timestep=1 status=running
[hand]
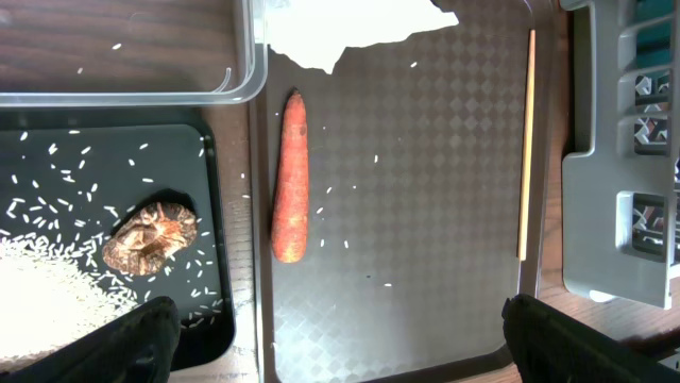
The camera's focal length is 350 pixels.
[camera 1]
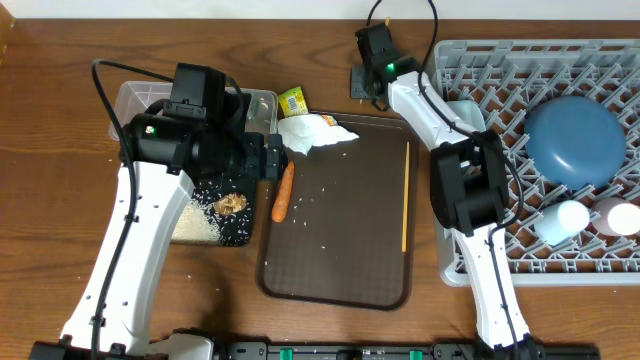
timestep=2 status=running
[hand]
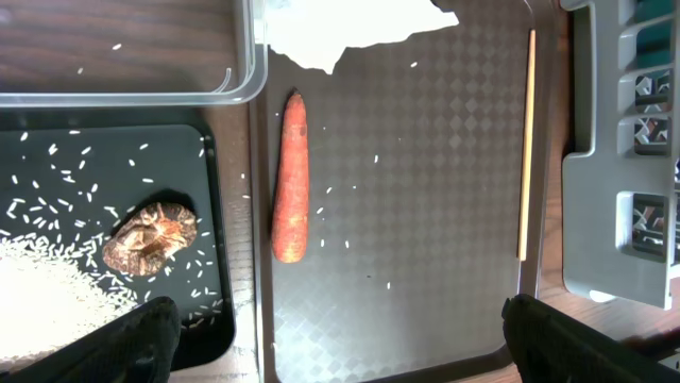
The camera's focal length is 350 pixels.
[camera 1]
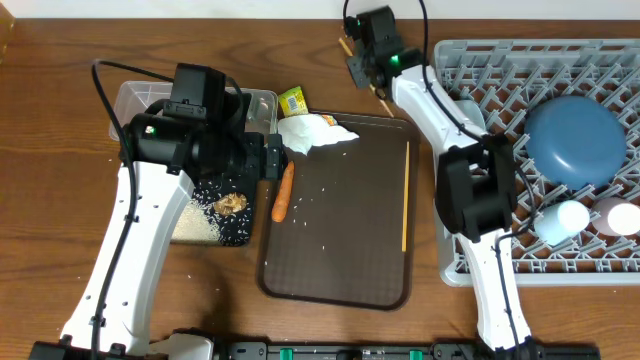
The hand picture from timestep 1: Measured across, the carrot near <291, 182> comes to 1 inch.
